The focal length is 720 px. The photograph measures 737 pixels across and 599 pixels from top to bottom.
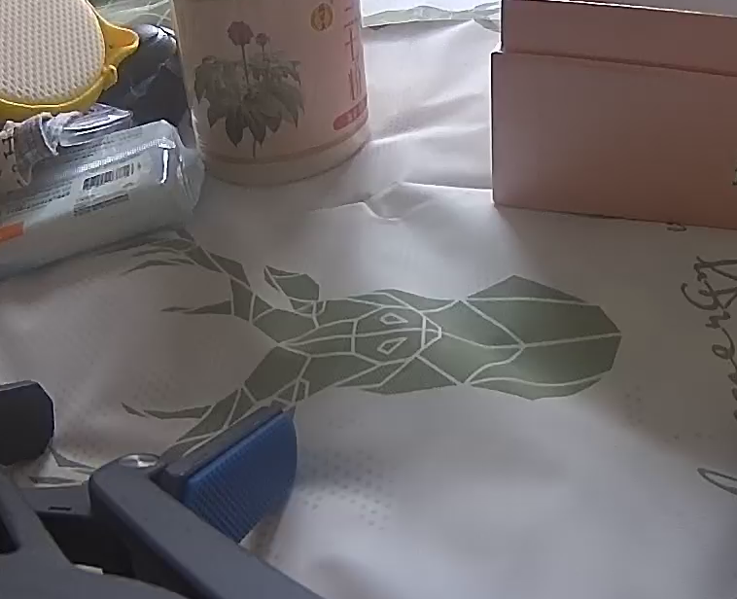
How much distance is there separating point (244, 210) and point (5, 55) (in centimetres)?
12.8

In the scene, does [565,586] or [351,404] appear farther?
[351,404]

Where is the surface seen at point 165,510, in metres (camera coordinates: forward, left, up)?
(0.082, 0.025, -0.025)

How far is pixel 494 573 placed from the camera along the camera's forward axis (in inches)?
4.93

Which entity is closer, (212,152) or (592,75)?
(592,75)

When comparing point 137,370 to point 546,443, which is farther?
point 137,370

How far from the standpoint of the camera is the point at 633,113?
19.1cm

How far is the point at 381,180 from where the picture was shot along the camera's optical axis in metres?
0.253

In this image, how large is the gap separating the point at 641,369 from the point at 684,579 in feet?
0.185

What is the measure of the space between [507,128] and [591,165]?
1.09 inches

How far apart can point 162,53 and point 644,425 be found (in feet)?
0.964

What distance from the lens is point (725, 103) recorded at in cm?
17.9

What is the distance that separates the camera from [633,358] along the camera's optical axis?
163mm

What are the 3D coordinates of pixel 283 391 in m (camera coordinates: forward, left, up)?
(0.172, 0.021, -0.022)

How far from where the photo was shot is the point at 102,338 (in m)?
0.198

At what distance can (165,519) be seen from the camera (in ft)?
0.262

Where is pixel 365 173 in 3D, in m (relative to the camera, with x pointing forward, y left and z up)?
(0.259, 0.002, 0.045)

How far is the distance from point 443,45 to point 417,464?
27.1 cm

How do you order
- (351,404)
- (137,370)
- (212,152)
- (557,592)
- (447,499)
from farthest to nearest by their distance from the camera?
(212,152) > (137,370) > (351,404) > (447,499) > (557,592)

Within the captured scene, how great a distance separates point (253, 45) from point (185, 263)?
7.9cm

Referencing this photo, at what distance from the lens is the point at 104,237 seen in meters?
0.233

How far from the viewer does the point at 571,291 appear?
0.613 ft

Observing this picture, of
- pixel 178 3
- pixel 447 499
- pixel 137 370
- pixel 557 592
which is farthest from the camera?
pixel 178 3
